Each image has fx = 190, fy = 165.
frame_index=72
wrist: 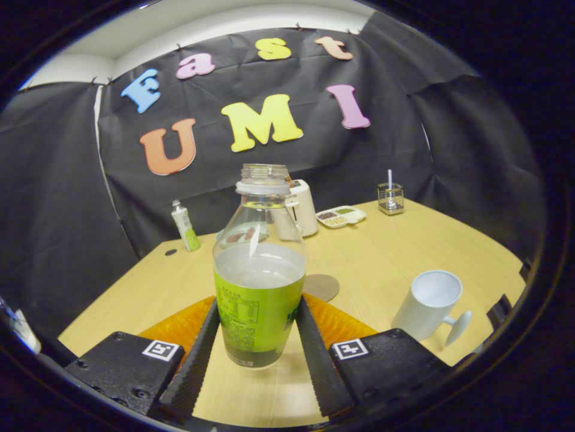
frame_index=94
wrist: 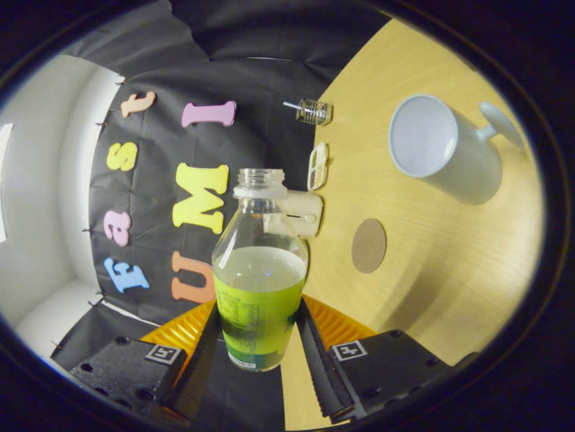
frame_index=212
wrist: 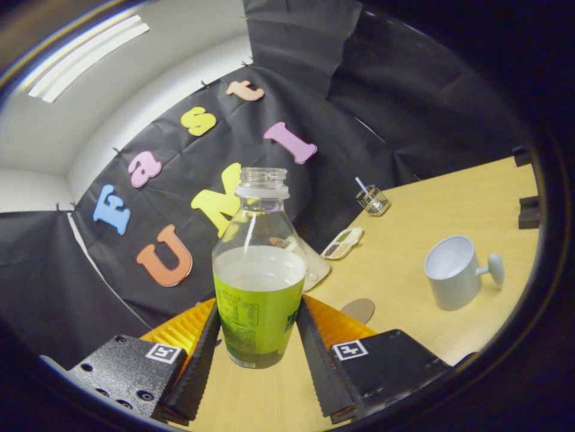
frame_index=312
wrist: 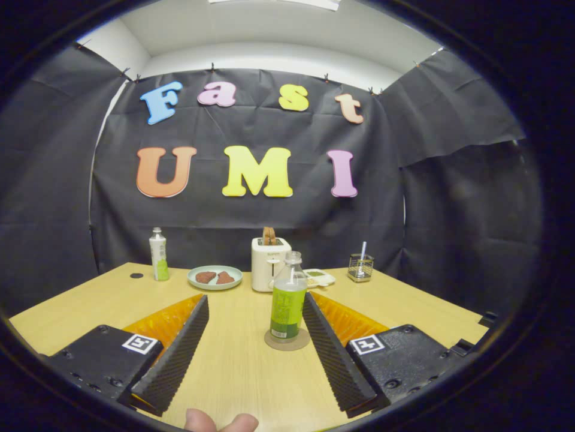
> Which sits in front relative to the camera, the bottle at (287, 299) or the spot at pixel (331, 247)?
Looks like the bottle at (287, 299).
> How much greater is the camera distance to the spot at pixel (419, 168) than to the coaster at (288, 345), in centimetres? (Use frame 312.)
Close to 66.7 cm.
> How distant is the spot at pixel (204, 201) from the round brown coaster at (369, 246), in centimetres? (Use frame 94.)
They're about 73.6 cm apart.
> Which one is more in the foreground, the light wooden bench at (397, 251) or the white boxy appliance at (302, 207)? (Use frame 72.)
The light wooden bench is nearer the lens.
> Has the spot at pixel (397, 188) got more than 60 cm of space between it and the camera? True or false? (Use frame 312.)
true
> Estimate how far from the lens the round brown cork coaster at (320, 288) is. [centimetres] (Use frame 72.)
I'd say 31.7 cm.
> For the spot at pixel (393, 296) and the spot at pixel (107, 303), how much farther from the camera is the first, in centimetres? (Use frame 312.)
Around 22.4 cm deeper.
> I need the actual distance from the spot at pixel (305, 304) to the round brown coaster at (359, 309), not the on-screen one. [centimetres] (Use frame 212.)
Approximately 24.9 cm.
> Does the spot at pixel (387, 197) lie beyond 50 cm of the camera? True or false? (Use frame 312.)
true
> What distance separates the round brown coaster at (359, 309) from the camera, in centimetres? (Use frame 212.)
About 30.2 cm.
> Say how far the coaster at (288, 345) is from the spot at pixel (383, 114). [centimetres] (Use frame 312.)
About 160.4 cm, straight-line.
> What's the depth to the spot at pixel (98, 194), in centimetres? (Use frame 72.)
It's roughly 60.6 cm from the lens.
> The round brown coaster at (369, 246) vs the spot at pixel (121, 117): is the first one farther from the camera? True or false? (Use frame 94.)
false
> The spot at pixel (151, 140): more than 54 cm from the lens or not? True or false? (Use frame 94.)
true
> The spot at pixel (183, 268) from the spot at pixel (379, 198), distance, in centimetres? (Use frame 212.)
I get 91.2 cm.
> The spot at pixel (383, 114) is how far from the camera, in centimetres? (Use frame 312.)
Somewhere near 111.4 cm.
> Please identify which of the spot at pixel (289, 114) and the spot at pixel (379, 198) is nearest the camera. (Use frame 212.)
The spot at pixel (379, 198).
